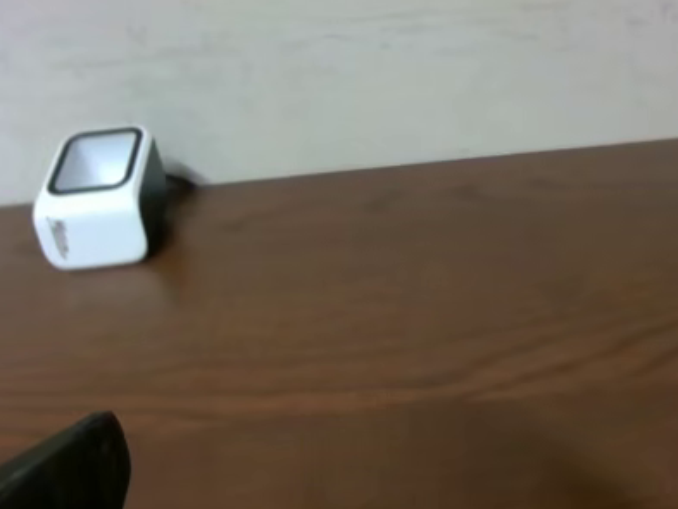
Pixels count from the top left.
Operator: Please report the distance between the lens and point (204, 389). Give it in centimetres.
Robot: Point (204, 389) sits about 34.6 centimetres away.
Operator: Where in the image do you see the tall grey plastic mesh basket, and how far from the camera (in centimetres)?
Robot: This photo doesn't show any tall grey plastic mesh basket.
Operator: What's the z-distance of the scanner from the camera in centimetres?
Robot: It's roughly 45.8 centimetres from the lens.
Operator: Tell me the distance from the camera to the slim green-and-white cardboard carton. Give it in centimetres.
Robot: There isn't a slim green-and-white cardboard carton in this view.
